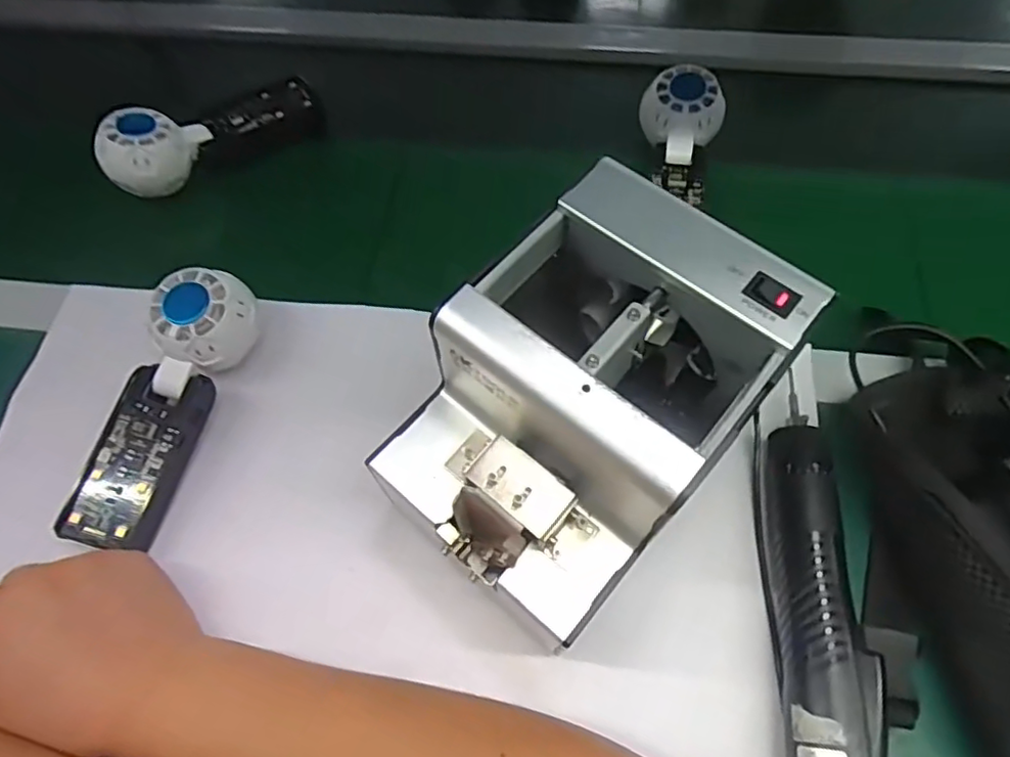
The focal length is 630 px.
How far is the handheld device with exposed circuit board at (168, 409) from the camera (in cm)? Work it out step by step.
Edges: (224, 271), (107, 548)
Real size ≈ 17.9 cm
Size in the image = √((224 − 107)² + (548 − 271)²) = 301 px
Depth = focal length × real size ÷ size in the image = 630 × 17.9 ÷ 301 = 37.5 cm
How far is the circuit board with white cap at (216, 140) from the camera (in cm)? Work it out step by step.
Edges: (94, 159), (324, 119)
Real size ≈ 18.8 cm
Size in the image = √((324 − 94)² + (159 − 119)²) = 233 px
Depth = focal length × real size ÷ size in the image = 630 × 18.8 ÷ 233 = 50.8 cm
